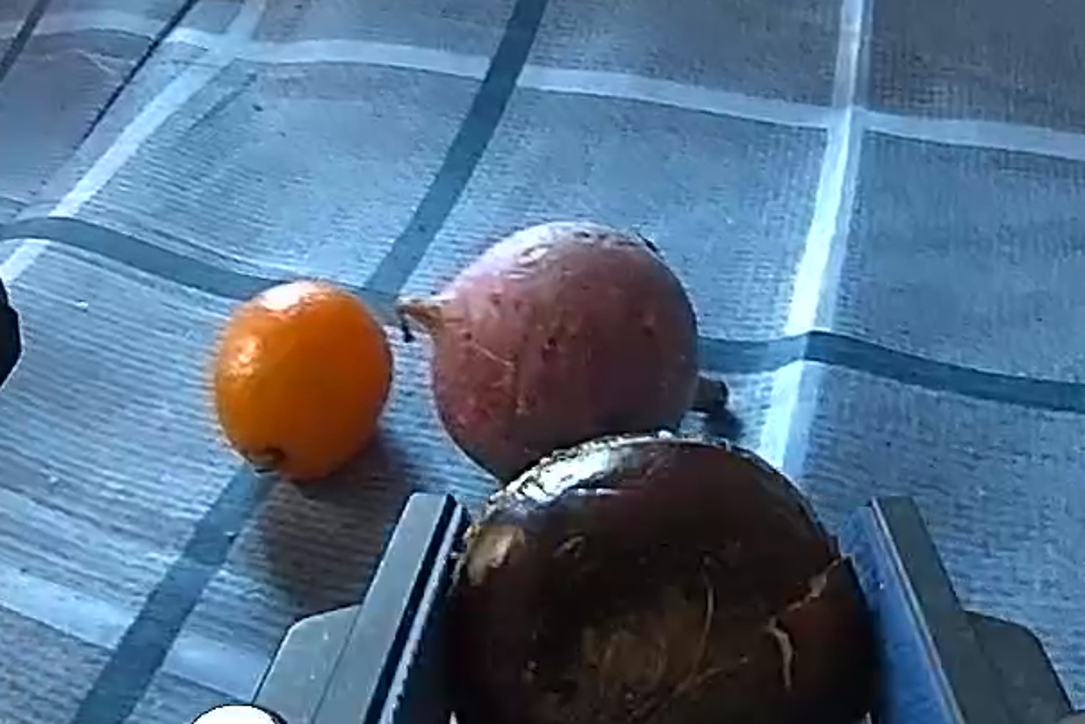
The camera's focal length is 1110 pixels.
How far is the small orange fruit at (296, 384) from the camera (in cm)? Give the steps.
True size ≈ 3.8 cm
Opposite edges: (267, 469), (331, 286)
Size in pixels = √((331 - 267)² + (469 - 286)²) = 194 px
Depth = focal length · true size / size in pixels = 1110 · 3.8 / 194 = 21.7 cm
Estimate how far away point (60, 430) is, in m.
0.218
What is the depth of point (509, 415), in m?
0.184
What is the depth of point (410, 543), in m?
0.106
